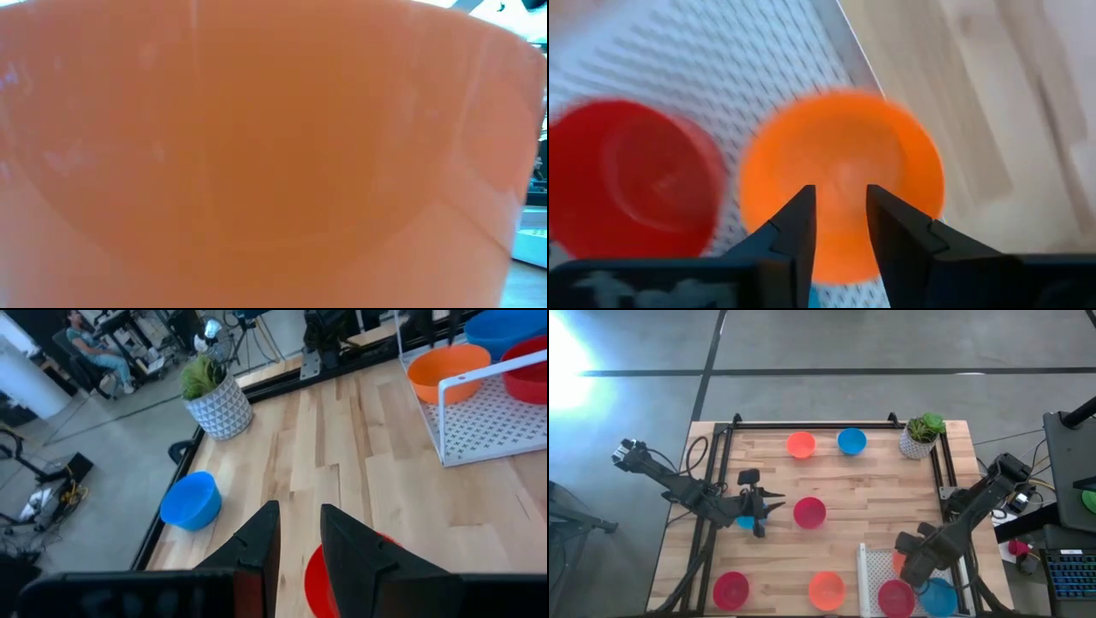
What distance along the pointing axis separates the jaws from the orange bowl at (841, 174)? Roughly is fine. 8 cm
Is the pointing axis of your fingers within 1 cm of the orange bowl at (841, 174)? no
